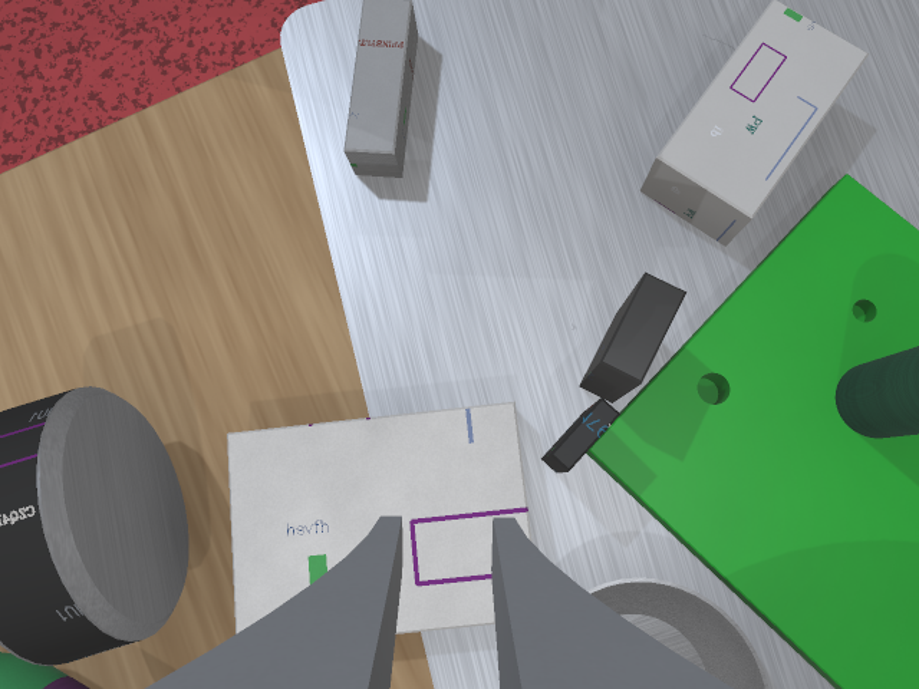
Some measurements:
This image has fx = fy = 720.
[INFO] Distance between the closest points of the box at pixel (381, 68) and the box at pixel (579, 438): 4.8 in
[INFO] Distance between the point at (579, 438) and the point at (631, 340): 1.3 in
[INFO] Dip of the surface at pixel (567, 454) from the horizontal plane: 1 degree
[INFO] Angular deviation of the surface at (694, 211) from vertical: 0 degrees
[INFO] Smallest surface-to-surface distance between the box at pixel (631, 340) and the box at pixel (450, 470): 1.0 in
